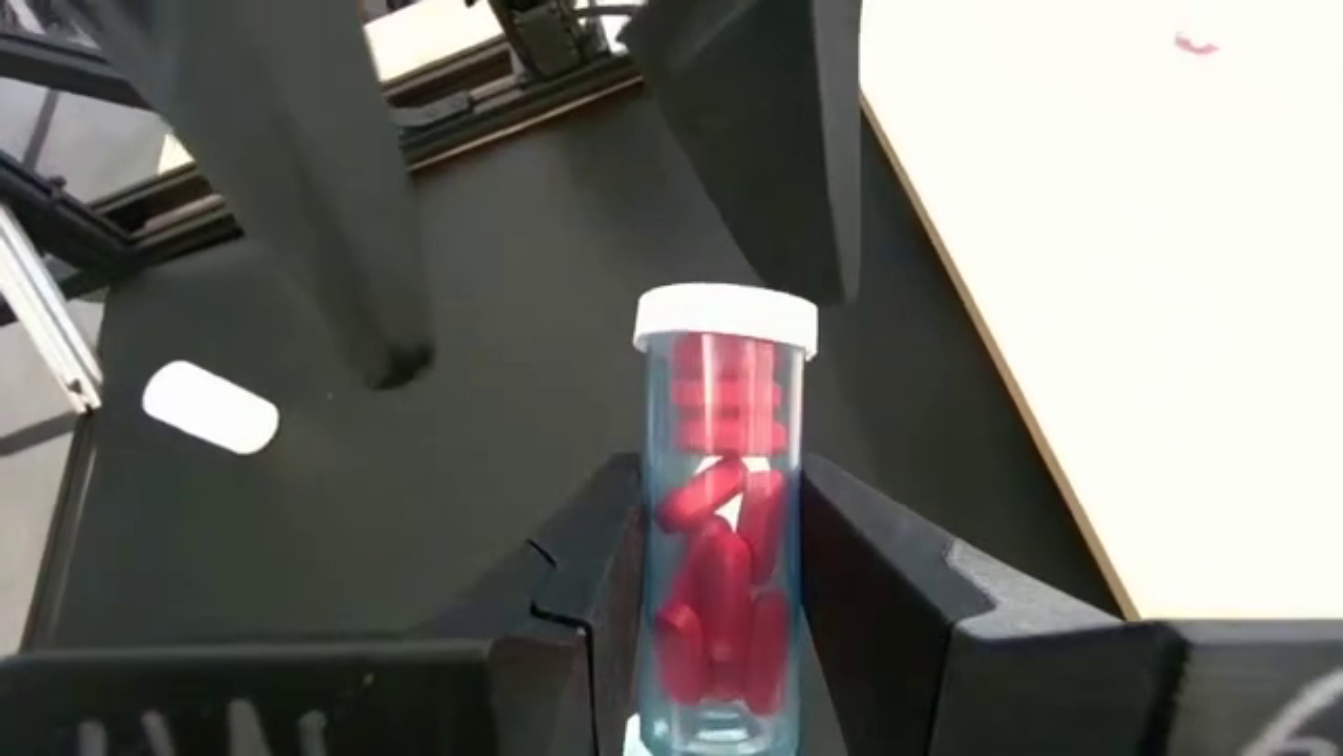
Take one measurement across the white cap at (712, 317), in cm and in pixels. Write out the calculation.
Real size: about 2.5 cm
Edges: (639, 314), (817, 323)
Apparent size = sqrt((817 - 639)^2 + (323 - 314)^2) = 178 px
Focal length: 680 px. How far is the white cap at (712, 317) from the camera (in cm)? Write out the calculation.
Depth = focal length * real size / apparent size = 680 * 2.5 / 178 = 9.6 cm
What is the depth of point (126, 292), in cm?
50.8
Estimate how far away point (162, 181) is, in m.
0.522
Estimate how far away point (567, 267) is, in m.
0.400
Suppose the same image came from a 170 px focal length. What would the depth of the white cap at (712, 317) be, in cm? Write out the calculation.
Depth = focal length * real size / apparent size = 170 * 2.5 / 178 = 2.4 cm
